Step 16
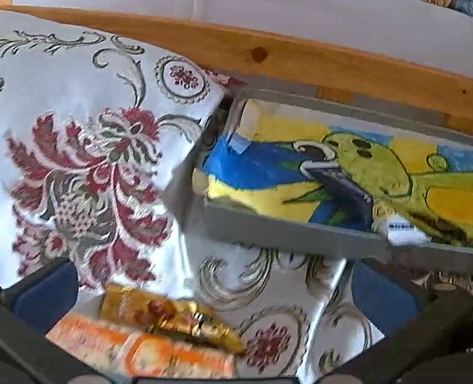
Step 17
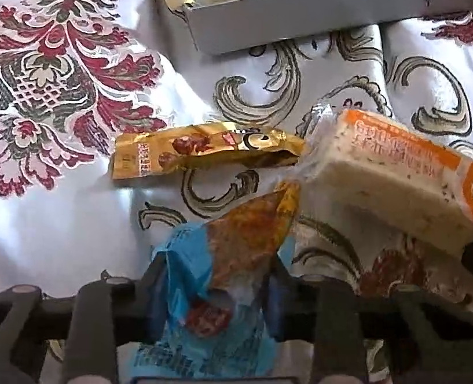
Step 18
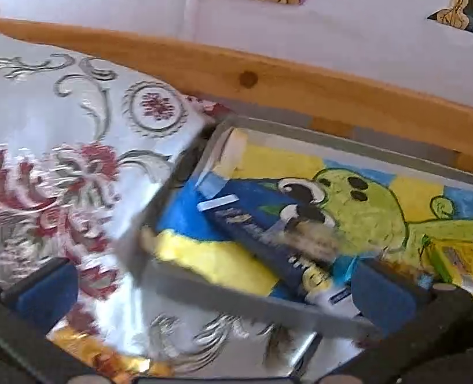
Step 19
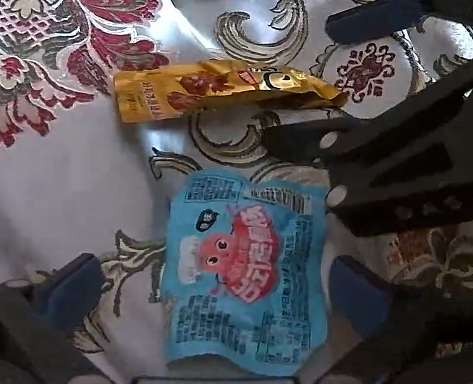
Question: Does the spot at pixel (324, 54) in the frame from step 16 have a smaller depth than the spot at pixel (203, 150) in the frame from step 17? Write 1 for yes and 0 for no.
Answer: 0

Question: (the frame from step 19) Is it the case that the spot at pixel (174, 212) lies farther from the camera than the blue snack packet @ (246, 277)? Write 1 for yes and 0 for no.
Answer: 1

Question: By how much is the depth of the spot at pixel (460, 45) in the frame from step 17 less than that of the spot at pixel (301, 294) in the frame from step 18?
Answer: 0.090 m

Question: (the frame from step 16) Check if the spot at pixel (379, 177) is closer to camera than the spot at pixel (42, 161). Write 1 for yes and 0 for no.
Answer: 0

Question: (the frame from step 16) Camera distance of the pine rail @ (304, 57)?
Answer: 0.523 m

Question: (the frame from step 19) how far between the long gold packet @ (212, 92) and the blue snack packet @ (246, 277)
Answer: 0.090 m

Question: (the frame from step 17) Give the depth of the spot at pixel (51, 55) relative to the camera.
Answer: 0.252 m

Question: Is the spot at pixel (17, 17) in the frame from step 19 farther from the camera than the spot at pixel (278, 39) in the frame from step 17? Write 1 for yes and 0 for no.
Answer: 0

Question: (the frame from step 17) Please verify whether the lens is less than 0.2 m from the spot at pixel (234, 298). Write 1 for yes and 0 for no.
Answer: 1

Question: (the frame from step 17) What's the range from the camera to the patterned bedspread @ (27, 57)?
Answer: 0.249 m

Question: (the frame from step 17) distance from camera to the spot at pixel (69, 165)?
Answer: 0.221 m

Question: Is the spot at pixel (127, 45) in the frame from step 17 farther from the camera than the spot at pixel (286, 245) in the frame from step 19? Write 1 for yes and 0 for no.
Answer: 1

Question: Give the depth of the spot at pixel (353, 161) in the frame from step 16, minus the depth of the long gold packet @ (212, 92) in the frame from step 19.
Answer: 0.299 m

